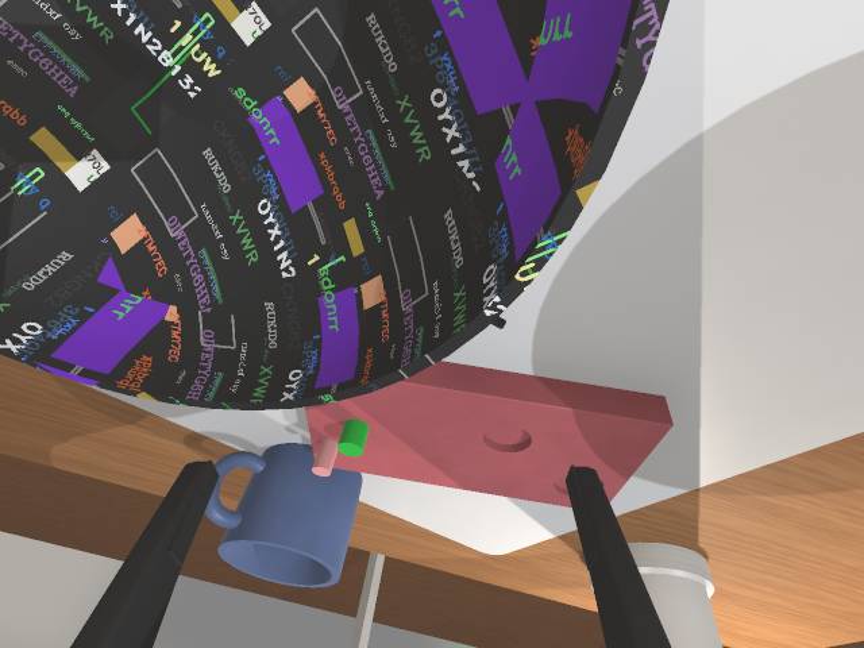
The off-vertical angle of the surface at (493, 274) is 7 deg.
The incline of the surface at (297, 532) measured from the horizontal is 90 deg.
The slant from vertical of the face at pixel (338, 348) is 18 deg.
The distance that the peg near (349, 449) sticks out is 15 millimetres.
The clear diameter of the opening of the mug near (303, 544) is 68 millimetres.
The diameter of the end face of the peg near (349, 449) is 14 millimetres.
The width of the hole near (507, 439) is 26 millimetres.
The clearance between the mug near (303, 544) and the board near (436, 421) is 8 millimetres.
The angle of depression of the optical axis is 46 deg.
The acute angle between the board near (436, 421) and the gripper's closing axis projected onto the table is 4 deg.
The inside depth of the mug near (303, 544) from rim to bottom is 59 millimetres.
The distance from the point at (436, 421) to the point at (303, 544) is 113 millimetres.
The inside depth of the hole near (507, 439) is 5 millimetres.
